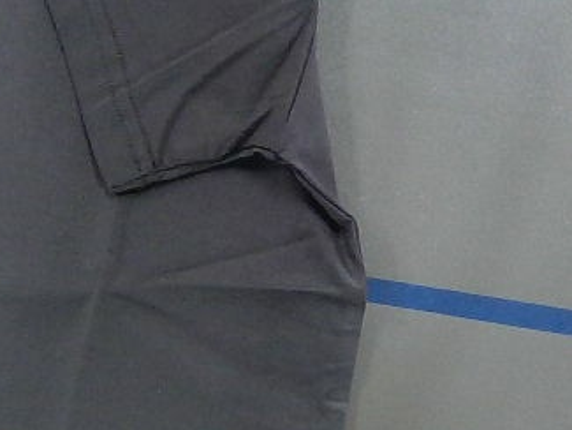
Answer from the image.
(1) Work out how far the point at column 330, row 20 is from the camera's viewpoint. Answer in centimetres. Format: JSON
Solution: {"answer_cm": 32}
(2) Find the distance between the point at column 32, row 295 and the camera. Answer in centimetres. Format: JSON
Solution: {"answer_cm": 33}
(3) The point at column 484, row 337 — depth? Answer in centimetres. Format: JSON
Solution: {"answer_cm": 32}
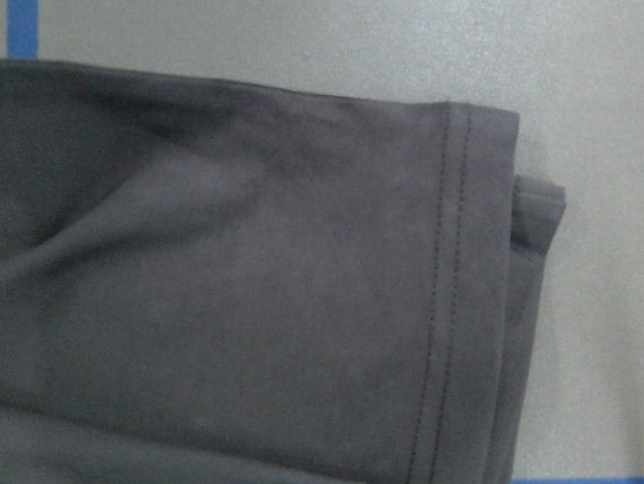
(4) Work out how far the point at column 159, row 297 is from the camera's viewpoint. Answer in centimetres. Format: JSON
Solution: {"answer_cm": 16}
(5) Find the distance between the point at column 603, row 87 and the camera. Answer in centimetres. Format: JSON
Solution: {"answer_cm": 17}
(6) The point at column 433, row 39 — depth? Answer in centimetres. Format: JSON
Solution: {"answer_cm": 17}
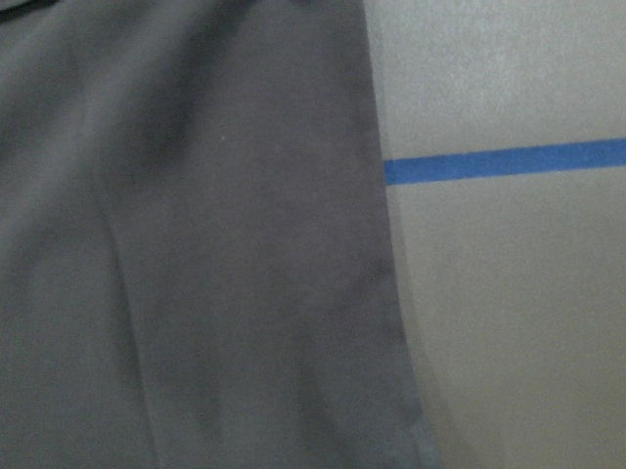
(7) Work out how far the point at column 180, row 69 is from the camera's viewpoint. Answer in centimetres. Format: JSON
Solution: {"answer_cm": 19}
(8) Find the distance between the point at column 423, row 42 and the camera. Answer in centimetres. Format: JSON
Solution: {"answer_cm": 18}
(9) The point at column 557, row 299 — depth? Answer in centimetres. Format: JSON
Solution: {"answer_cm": 16}
